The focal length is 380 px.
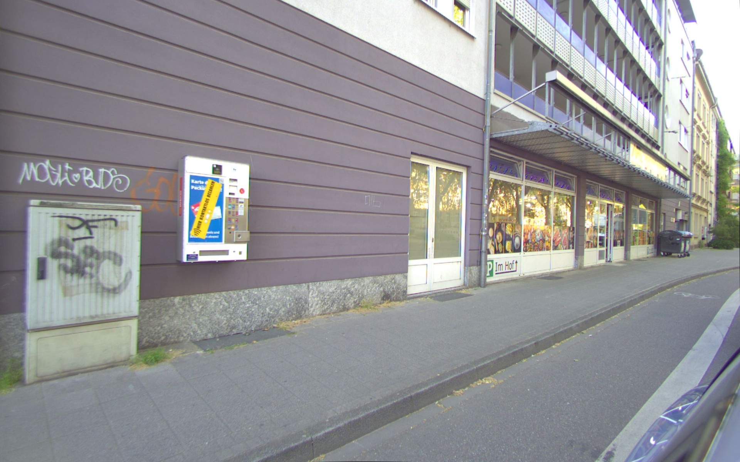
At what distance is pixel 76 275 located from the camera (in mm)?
3142

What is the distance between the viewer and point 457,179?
307 inches

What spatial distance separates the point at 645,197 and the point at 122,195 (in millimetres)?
23550

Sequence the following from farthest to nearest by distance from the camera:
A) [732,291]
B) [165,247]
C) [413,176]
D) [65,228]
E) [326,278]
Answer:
[732,291], [413,176], [326,278], [165,247], [65,228]

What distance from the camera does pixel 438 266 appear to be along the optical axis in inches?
290

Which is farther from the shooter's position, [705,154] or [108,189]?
[705,154]

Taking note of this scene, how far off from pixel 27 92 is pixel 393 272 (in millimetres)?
4848

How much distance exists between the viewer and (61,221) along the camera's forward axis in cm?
307

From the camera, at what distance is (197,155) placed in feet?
13.5

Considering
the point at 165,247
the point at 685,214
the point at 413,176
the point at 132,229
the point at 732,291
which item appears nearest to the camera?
the point at 132,229

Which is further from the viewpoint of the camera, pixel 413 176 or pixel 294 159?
pixel 413 176

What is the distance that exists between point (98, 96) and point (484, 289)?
6863 mm

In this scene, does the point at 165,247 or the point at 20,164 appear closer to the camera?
the point at 20,164

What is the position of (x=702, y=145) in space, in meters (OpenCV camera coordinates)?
(29.51, -6.83, 33.49)

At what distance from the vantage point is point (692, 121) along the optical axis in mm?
28227

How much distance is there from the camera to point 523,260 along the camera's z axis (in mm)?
9881

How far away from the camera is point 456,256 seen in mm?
7750

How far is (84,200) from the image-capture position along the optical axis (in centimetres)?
328

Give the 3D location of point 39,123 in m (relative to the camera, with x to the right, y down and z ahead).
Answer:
(-2.72, -0.84, 3.21)

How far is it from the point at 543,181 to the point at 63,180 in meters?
12.7

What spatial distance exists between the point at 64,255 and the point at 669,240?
25.9 m

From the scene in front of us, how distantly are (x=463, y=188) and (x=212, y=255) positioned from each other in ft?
17.8

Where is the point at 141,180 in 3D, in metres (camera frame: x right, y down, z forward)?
(-2.19, -0.44, 3.75)
